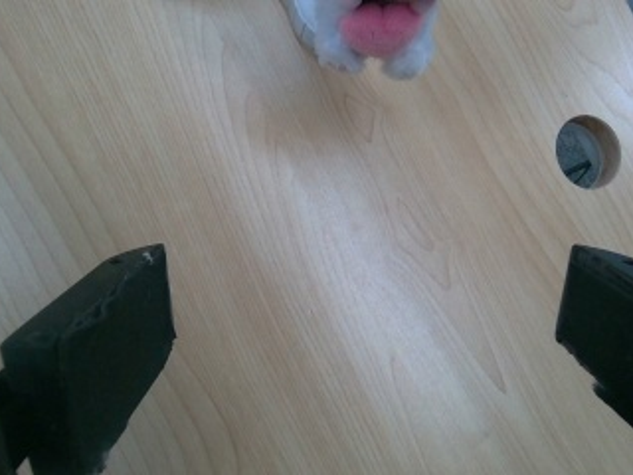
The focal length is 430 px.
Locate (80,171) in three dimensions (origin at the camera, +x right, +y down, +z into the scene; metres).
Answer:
(-0.124, -0.035, 0.227)

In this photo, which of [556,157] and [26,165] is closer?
[26,165]

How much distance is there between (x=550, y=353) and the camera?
26.3 centimetres

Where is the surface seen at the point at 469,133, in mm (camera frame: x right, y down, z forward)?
(96, -65, 265)

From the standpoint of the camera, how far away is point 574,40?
0.930 feet

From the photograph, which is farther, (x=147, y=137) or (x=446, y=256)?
(x=446, y=256)

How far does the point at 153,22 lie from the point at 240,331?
177mm

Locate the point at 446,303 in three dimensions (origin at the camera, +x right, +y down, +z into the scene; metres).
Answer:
(0.077, 0.040, 0.254)

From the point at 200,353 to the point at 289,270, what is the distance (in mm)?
65

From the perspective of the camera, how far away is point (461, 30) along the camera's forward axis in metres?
0.270

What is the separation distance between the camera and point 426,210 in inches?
10.10

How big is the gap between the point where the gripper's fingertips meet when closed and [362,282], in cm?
13.7

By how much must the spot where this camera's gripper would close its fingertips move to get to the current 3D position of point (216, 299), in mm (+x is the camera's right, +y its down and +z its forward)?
(-65, 25, 121)

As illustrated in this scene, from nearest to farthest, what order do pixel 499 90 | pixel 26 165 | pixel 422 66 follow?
pixel 422 66 < pixel 26 165 < pixel 499 90

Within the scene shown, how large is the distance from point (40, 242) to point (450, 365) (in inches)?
9.22

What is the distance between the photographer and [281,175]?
0.244 m

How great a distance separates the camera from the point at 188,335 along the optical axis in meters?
0.229

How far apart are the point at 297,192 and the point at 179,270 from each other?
7.7 cm

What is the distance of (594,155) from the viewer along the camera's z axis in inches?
11.54

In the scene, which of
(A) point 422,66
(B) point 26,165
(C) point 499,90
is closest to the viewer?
(A) point 422,66

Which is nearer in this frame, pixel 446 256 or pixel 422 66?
pixel 422 66

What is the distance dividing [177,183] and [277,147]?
0.193ft

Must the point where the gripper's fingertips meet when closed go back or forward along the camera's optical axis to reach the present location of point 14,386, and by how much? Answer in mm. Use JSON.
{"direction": "back", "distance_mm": 52}

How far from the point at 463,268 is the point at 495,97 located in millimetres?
111

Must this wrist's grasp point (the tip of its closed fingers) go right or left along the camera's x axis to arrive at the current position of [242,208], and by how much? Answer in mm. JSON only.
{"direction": "left", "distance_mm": 52}

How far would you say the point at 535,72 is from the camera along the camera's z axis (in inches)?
10.89

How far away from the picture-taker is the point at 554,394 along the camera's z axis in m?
0.261
